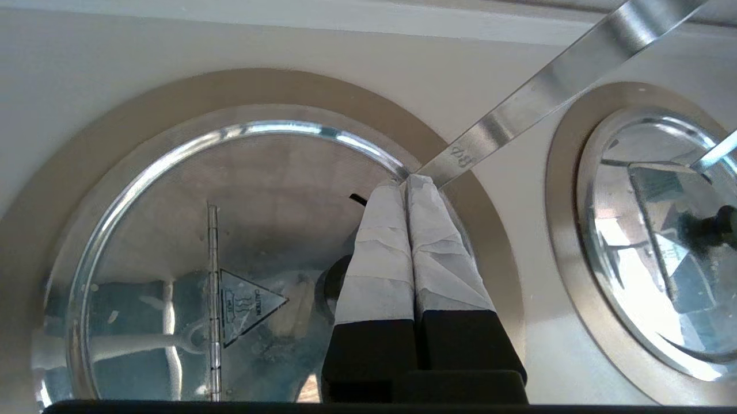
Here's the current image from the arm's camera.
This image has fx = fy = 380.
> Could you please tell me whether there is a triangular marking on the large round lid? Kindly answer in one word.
Yes
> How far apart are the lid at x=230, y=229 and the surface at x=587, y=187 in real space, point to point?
roughly 0.291 m
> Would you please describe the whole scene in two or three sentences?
A gripper with two pale, wrapped fingertips and black bases reaches over a pale counter from the bottom of the view. On the left is a large, shiny round metal lid with a hinge across it, and on the right is a smaller round one, each set within a dull metal ring. A flat metal handle marked with a number extends from near the fingertips towards the upper right.
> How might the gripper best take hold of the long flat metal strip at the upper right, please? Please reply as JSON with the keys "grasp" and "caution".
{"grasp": "Close the two fingers on opposite sides of the flat strip, lined up with its narrow profile.", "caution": "Hold it firmly, as the smooth metal may slip, and avoid knocking the round lids."}
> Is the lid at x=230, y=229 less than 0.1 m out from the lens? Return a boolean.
false
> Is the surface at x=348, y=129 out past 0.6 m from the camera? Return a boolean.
false
